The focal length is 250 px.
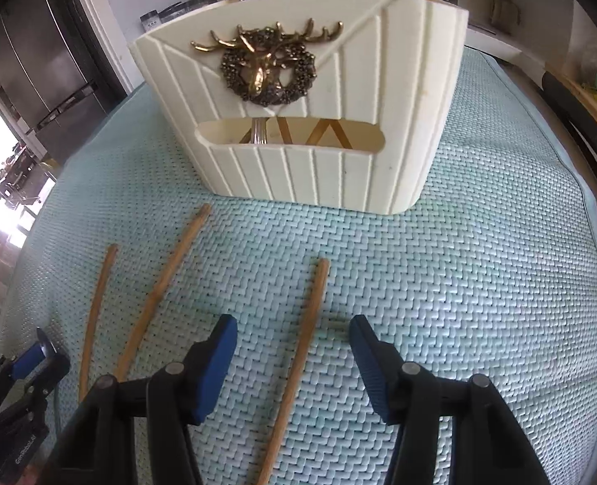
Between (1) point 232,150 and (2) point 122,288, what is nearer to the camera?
(1) point 232,150

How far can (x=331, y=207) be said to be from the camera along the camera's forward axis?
164 millimetres

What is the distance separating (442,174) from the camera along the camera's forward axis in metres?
0.169

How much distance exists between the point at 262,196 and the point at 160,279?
0.293 feet

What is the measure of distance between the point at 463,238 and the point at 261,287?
5.28 inches

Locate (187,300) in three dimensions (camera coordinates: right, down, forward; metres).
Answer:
(-0.070, 0.036, 0.144)

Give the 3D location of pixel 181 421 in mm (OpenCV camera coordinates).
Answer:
(-32, 49, 51)

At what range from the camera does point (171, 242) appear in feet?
0.554

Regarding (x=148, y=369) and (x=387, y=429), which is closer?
(x=387, y=429)

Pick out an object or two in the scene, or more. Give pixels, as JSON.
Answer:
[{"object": "wooden board", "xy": [590, 108]}, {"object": "holder", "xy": [296, 117]}]

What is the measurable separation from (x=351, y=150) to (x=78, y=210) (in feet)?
1.012

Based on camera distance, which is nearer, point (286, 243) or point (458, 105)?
point (286, 243)

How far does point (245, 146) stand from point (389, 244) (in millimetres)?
100

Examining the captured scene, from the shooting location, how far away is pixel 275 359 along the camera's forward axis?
0.122 m

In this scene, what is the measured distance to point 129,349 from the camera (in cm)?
12.9

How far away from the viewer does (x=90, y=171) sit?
9.89 inches

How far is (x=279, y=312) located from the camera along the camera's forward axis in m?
0.134

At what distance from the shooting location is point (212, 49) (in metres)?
0.073
